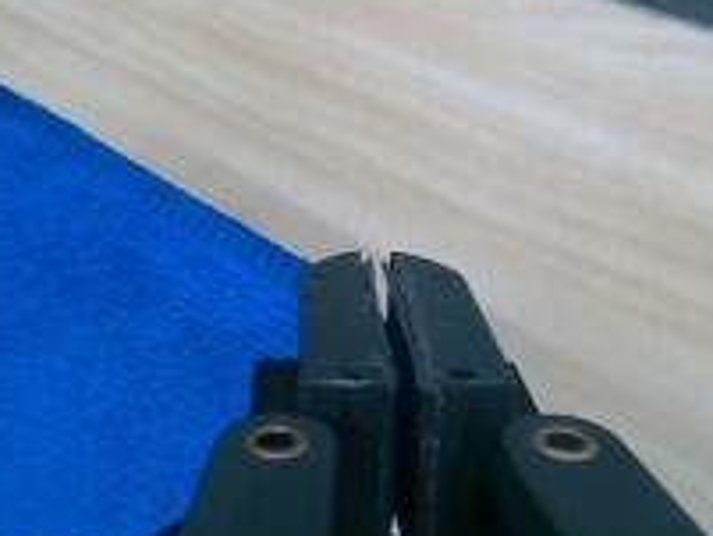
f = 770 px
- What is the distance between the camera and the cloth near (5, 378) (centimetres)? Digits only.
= 13.6
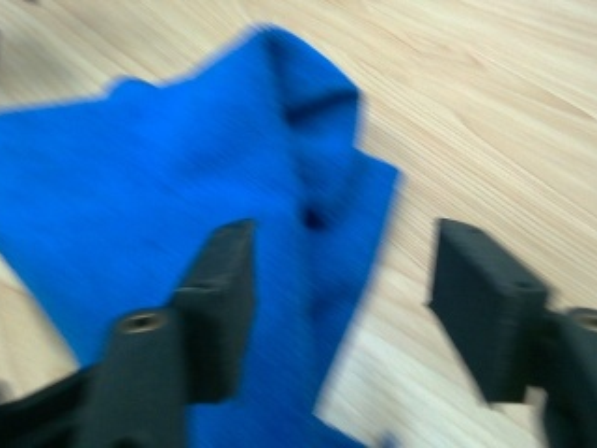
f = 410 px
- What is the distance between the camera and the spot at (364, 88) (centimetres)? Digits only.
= 24.7
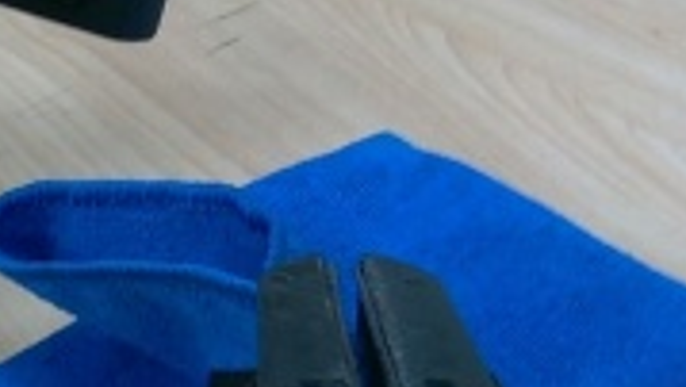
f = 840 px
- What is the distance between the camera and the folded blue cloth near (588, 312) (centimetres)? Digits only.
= 19.1
